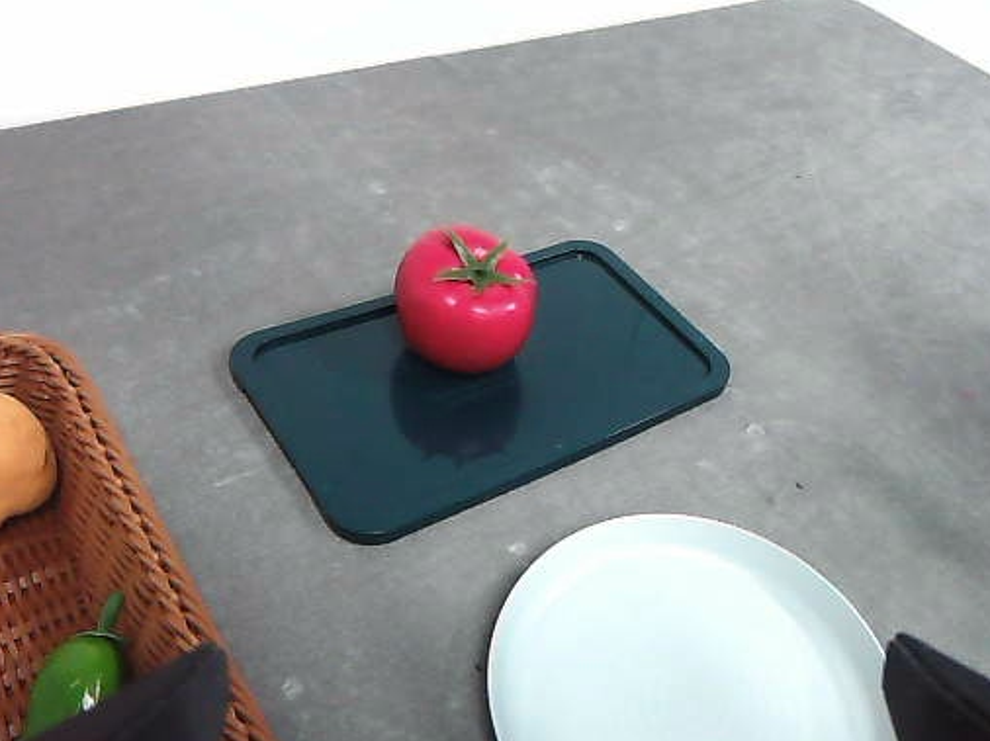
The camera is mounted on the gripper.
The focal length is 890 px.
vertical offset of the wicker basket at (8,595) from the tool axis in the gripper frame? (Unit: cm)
down 12.0 cm
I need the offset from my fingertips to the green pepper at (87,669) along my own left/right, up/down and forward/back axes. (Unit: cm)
left 17.4 cm, down 11.8 cm, forward 17.3 cm
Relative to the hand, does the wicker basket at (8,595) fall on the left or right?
left
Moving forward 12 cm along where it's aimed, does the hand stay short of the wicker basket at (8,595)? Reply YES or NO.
YES
